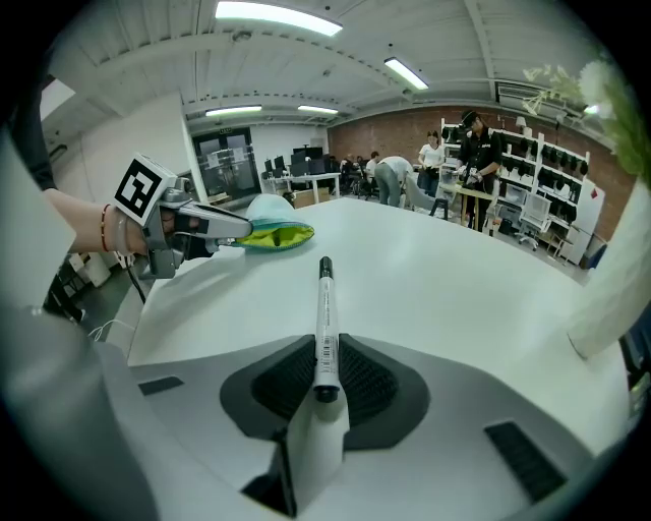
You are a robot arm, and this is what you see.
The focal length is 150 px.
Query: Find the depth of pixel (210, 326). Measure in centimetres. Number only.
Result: 13.1
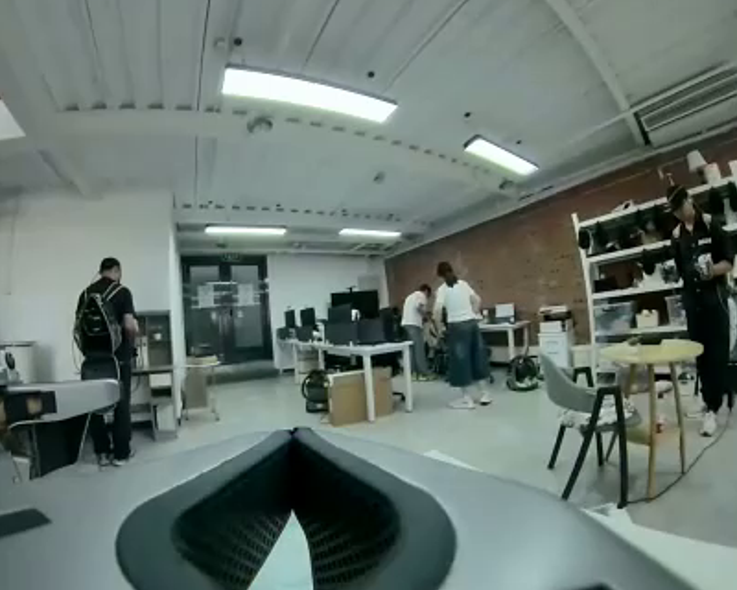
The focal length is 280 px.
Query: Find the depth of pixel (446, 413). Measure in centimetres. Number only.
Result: 276.5
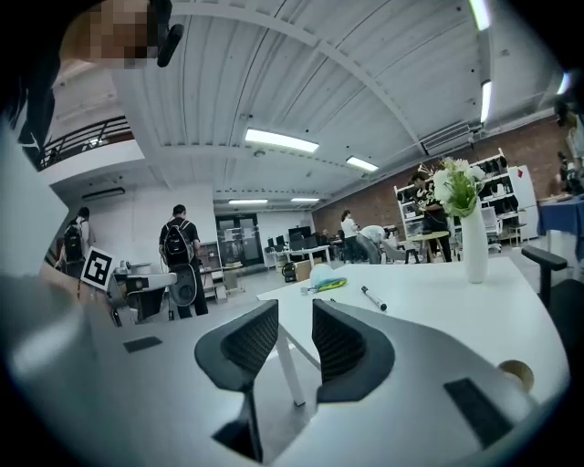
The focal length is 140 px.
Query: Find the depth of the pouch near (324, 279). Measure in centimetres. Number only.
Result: 52.6
